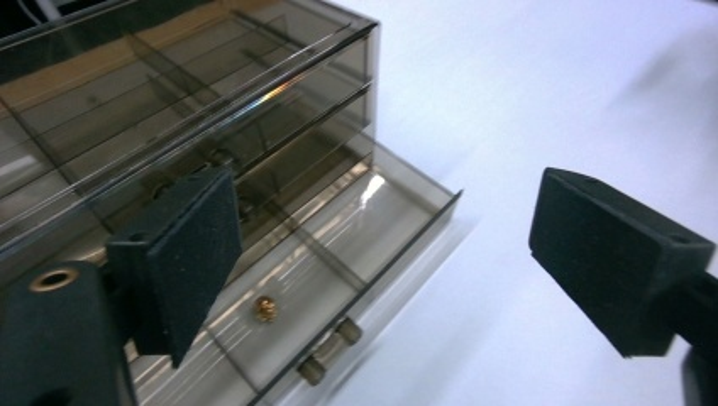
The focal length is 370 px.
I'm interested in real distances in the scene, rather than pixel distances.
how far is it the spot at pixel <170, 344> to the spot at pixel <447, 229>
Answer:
Around 19.3 centimeters.
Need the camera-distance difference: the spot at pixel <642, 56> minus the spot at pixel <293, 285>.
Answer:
Around 14.6 centimeters.
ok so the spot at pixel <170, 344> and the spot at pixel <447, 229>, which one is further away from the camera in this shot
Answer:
The spot at pixel <447, 229>.
